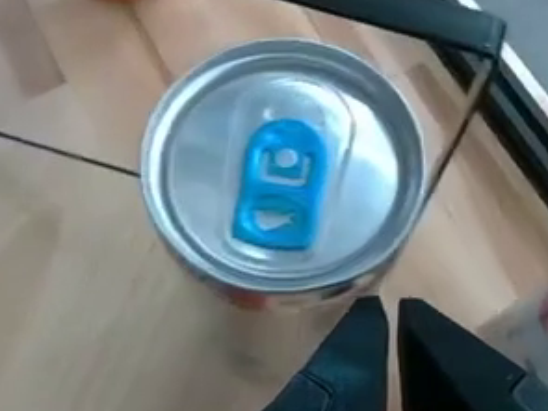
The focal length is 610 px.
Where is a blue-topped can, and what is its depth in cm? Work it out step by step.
Pixel: (285, 168)
Edge pixels: (145, 195), (422, 148)
Span in the image = √((422 - 145)² + (195 - 148)²) = 281 px
True span ≈ 5.0 cm
Distance = focal length × true span / span in the image = 610 × 5.0 / 281 = 10.9 cm
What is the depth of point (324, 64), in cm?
11.8
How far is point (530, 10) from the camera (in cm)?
144.8
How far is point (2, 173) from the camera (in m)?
0.25
